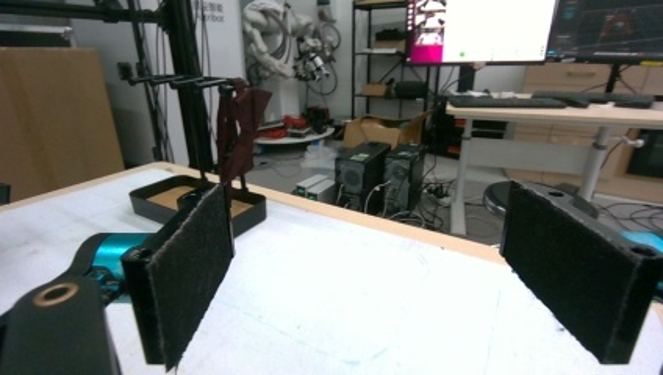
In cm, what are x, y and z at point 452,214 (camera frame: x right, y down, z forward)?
(62.6, 14.4, 175.2)

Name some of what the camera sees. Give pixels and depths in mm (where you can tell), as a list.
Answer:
- tray (149, 205): 474 mm
- straps (238, 130)

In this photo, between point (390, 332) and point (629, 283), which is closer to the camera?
point (629, 283)

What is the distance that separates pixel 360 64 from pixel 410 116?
0.756m

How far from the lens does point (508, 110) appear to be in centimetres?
130.6

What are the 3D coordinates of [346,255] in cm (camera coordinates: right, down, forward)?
(1.8, 8.0, 39.8)

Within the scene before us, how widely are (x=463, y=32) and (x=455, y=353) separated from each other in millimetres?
1619

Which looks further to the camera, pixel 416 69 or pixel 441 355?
pixel 416 69

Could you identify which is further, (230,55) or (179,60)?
(230,55)

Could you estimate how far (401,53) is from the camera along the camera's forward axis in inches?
120.06

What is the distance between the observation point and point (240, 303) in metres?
0.324

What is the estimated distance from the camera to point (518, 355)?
265mm

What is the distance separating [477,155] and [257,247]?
64.30 inches

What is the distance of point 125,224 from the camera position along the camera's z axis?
1.560ft

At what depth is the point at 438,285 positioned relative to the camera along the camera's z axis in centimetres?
34.7

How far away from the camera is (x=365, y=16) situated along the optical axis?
3398mm

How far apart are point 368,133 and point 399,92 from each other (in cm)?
58.5

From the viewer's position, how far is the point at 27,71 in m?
1.551
